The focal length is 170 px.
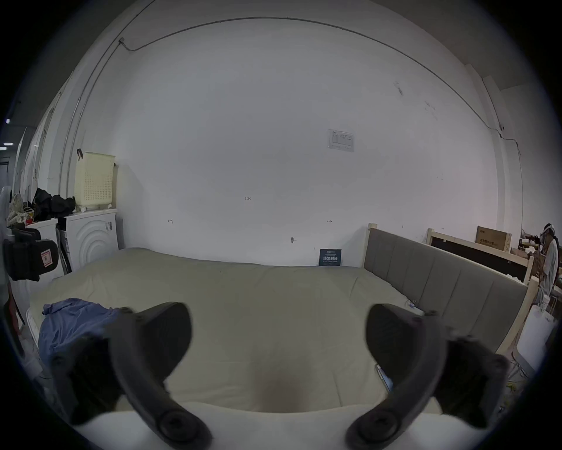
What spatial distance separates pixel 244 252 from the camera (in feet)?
3.981

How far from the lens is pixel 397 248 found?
2.671 ft

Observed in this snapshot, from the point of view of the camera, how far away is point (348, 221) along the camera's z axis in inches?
48.42

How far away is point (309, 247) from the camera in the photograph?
123.9 centimetres

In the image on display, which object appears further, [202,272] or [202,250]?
[202,250]

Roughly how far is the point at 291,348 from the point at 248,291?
15.68 inches

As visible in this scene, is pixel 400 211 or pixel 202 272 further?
pixel 400 211

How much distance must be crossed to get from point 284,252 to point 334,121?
110.1 cm

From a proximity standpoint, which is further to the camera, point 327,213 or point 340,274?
point 327,213

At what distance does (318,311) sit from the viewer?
647mm

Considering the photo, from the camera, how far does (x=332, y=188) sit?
1.188 meters

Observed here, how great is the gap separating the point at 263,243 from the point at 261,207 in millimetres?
264

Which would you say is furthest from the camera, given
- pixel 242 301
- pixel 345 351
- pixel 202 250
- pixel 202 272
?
pixel 202 250

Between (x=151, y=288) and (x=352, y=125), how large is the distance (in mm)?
1744

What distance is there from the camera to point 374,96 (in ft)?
3.537

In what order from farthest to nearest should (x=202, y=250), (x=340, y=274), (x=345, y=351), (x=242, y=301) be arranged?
1. (x=202, y=250)
2. (x=340, y=274)
3. (x=242, y=301)
4. (x=345, y=351)

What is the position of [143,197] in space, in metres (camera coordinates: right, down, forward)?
(-1.191, -0.246, 1.107)

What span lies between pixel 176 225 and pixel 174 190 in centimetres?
27.9

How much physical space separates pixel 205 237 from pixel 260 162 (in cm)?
68.9

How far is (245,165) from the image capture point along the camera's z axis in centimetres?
112.8

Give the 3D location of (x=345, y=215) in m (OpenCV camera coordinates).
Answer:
(0.497, -0.077, 1.223)

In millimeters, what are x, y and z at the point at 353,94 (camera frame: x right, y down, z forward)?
(630, -1146, 1072)

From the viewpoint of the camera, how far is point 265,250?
122.2 centimetres
